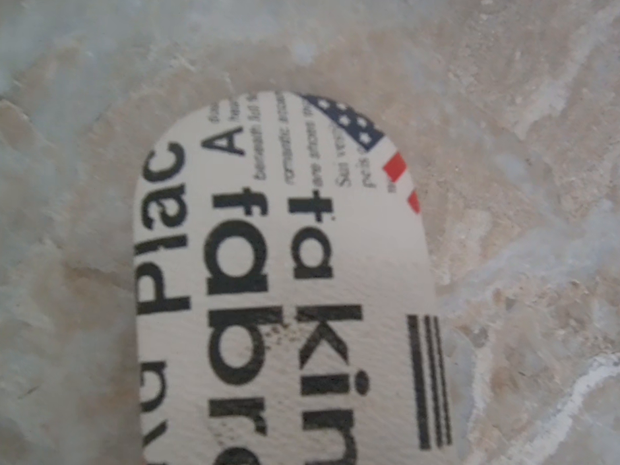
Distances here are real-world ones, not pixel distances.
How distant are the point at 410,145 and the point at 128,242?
8.3cm

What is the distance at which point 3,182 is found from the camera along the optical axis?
0.324 feet

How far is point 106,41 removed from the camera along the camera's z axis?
114mm

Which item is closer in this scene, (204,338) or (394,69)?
(204,338)

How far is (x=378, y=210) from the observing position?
0.300ft

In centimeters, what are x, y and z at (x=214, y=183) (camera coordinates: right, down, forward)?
(-1.9, -0.8, 8.7)

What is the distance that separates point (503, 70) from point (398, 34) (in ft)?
0.13

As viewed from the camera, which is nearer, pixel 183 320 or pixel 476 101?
pixel 183 320

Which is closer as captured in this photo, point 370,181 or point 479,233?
point 370,181

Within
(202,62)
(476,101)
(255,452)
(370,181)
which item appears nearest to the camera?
(255,452)

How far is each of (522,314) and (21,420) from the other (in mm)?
136

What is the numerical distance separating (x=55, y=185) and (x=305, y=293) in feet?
0.21

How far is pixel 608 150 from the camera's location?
163mm

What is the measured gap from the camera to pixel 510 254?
0.14 meters

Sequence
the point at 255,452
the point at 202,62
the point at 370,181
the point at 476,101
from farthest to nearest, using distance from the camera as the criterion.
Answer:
1. the point at 476,101
2. the point at 202,62
3. the point at 370,181
4. the point at 255,452

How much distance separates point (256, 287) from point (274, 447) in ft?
0.09

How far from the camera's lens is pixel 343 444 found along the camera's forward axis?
72mm

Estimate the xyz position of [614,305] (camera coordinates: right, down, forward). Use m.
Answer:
(0.102, 0.024, 0.148)

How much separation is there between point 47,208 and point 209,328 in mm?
52

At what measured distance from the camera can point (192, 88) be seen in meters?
0.12

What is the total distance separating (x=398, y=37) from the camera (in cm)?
14.3

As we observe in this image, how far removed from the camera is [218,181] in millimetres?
87

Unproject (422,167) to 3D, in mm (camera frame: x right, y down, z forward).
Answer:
(33, -17, 135)
